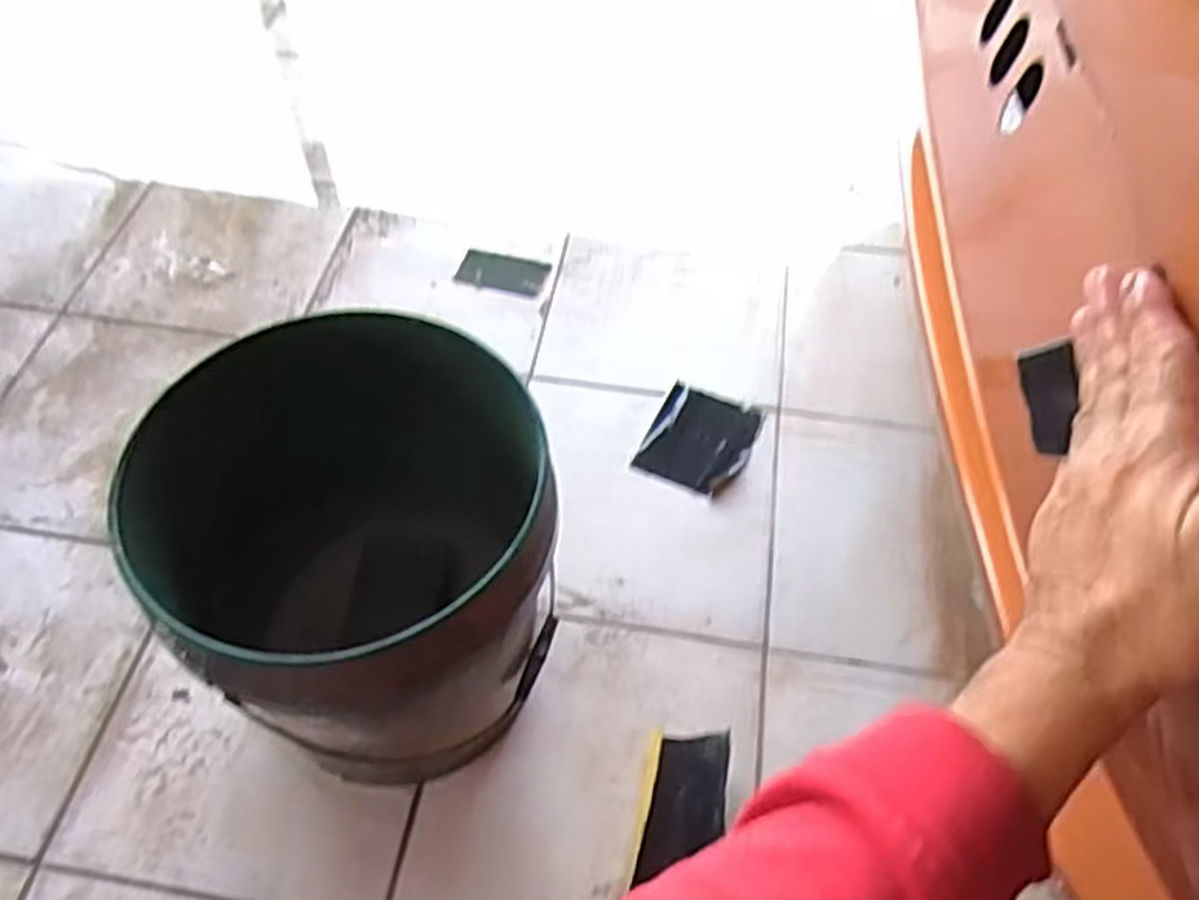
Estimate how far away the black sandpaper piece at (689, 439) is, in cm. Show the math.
Edge pixels: (652, 421), (749, 459)
Physical span ≈ 11.9 cm
Span in the image = √((749 - 652)² + (459 - 421)²) = 104 px
Focal length ≈ 900 px
Depth = focal length · physical span / span in the image = 900 · 11.9 / 104 = 103.0 cm
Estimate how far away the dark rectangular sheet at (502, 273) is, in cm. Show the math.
Edge pixels: (459, 264), (547, 281)
Physical span ≈ 11.9 cm
Span in the image = √((547 - 459)² + (281 - 264)²) = 90 px
Depth = focal length · physical span / span in the image = 900 · 11.9 / 90 = 119.0 cm
